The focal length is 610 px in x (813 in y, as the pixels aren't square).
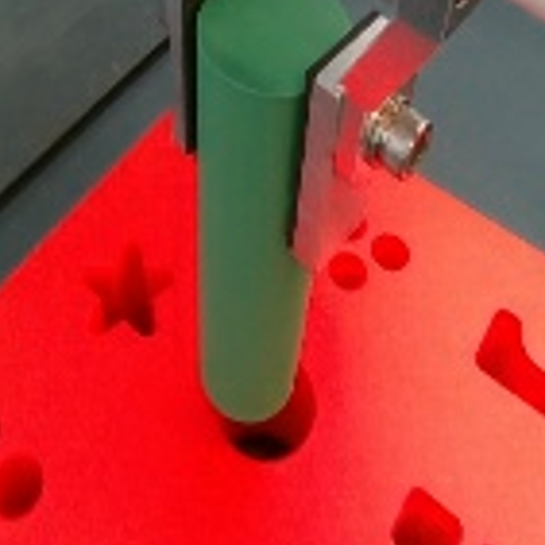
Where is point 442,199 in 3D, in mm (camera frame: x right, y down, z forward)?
(73, -24, 269)

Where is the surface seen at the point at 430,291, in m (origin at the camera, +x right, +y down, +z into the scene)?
(0.062, 0.006, 0.243)

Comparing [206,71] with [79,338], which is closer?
[206,71]

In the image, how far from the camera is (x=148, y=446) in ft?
0.671

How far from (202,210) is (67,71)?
0.768ft

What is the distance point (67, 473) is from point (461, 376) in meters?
0.142

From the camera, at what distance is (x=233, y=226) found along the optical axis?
0.141 metres

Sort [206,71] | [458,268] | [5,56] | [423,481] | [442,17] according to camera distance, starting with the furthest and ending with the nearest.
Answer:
[5,56] > [458,268] > [423,481] > [206,71] > [442,17]

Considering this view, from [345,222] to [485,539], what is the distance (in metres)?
0.107

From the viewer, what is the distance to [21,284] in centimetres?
23.5

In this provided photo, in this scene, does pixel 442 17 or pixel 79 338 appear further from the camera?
pixel 79 338

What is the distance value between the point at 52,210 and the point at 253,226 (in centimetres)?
21.4

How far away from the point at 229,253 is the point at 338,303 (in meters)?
0.099

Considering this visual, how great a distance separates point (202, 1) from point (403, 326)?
136mm

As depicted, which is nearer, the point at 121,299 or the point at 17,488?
the point at 17,488

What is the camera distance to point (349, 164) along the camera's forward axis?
11.7 centimetres

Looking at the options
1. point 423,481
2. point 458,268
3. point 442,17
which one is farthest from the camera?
point 458,268

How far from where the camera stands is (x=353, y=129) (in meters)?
0.113

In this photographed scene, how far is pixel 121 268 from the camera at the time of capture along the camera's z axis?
0.248m

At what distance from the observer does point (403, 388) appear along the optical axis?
222 millimetres

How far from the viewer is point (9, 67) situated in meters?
0.323

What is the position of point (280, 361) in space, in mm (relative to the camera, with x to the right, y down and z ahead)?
(2, 19, 174)

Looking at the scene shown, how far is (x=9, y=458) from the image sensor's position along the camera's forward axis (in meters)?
0.199
